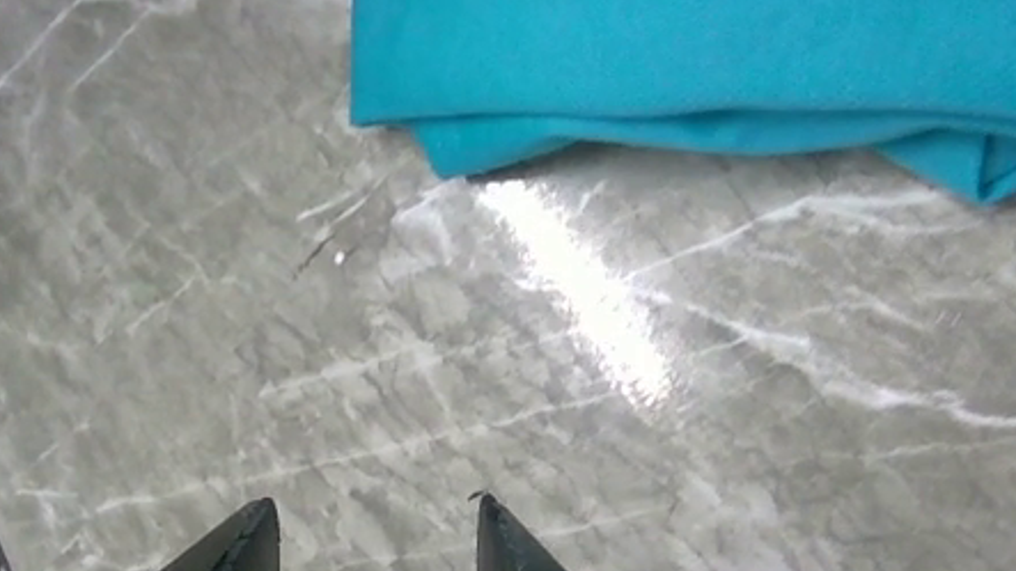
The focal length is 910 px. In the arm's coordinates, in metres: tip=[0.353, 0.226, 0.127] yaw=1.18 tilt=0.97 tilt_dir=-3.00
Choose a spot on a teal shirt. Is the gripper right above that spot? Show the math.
Teal shirt: at (663, 17)
Spot straight below the gripper: (640, 452)
Gap right in the picture ~ 0.013 m
Gap up in the picture ~ 0.104 m
Picture right, in the arm's axes = (cos(yaw), sin(yaw)) = (cos(1.18), sin(1.18)) = (0.381, 0.925)
Picture up, in the arm's axes = (-sin(yaw), cos(yaw)) = (-0.925, 0.381)
Move = gap right * picture right + gap up * picture up = 0.013 * (0.381, 0.925) + 0.104 * (-0.925, 0.381) = (-0.091, 0.052) m
Goal = tip + move = (0.353, 0.226) + (-0.091, 0.052) = (0.262, 0.278) m
Distance to move = sqrt((-0.091)**2 + 0.052**2) = 0.105 m
Lined up (within 0.02 m)? 0.105 >= 0.02, so no
